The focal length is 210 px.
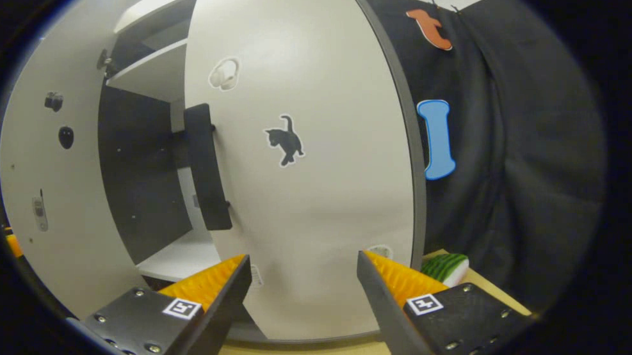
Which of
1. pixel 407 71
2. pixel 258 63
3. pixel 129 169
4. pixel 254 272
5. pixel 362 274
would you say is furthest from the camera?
pixel 407 71

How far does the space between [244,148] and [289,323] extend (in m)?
0.341

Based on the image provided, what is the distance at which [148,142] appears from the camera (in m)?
0.389

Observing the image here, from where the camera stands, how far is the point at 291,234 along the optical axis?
0.236 m

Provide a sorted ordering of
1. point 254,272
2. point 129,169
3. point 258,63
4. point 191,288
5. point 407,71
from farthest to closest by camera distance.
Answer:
1. point 407,71
2. point 129,169
3. point 254,272
4. point 258,63
5. point 191,288

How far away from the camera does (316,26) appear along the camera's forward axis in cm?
19.3

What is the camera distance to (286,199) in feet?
0.750

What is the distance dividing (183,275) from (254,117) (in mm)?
317

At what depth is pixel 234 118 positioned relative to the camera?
210 mm

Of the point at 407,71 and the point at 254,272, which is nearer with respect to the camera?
the point at 254,272

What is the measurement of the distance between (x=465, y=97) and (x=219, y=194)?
87.0 cm

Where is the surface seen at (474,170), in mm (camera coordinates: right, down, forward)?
(614, -24, 613)

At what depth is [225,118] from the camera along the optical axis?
209 mm

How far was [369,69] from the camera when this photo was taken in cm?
20.6

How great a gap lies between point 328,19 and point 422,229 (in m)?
0.339

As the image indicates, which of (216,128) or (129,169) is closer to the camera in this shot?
(216,128)

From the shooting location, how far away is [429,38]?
1.720 ft

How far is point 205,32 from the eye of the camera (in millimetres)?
185

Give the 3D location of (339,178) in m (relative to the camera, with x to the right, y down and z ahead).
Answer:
(0.026, 0.001, 0.227)

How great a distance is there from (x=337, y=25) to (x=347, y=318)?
0.510 m

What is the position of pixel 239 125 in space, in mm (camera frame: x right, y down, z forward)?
(-85, -67, 212)

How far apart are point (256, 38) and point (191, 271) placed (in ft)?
1.394

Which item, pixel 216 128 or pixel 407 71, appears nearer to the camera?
pixel 216 128
